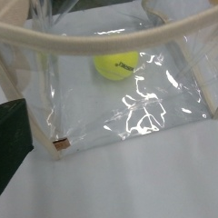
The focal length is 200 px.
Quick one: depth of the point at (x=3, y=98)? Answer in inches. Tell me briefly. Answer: 12.6 inches or so.
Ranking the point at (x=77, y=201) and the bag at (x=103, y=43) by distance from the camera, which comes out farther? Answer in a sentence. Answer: The farther one is the point at (x=77, y=201).
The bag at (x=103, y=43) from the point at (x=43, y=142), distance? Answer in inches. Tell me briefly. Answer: Straight line: 6.0 inches.
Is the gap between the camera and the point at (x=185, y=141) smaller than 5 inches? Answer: No.
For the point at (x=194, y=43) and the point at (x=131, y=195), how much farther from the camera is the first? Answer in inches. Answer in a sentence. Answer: It's 3.6 inches deeper.
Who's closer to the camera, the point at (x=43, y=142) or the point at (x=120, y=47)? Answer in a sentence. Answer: That's the point at (x=120, y=47).
